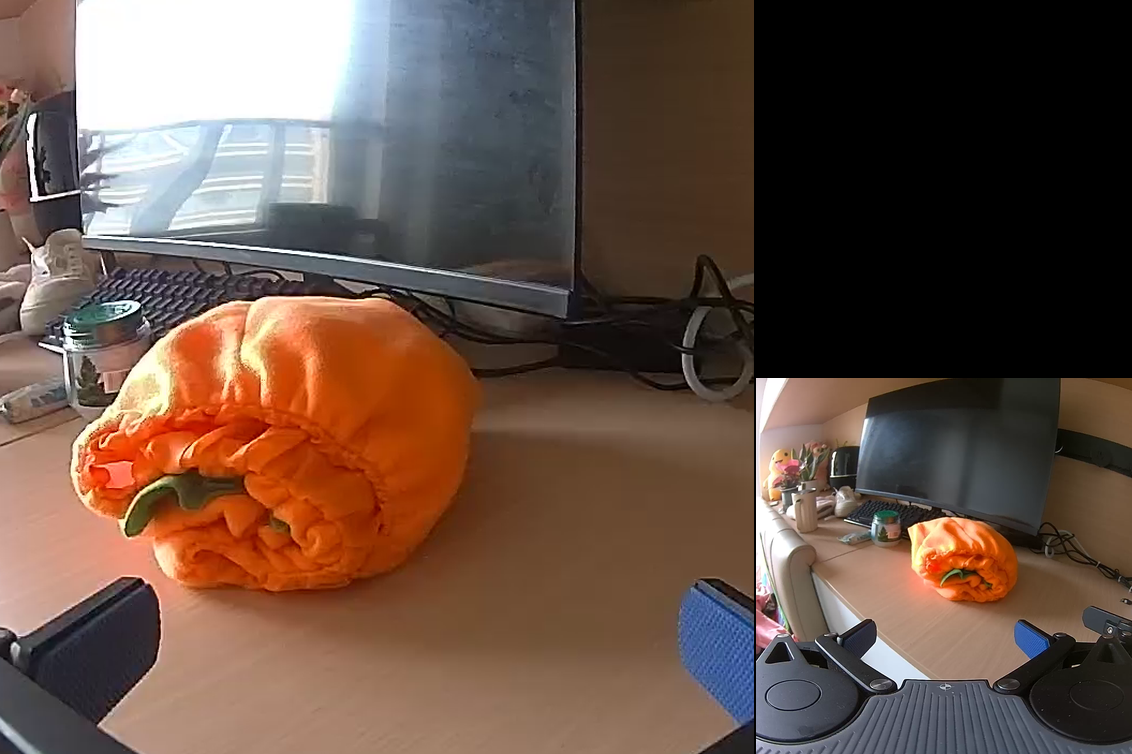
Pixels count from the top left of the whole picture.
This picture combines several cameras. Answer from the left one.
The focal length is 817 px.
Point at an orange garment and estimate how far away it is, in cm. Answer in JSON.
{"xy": [290, 448], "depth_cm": 35.5}
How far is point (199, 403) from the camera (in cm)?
36.9
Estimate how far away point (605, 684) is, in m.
0.292
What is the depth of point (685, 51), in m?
0.523
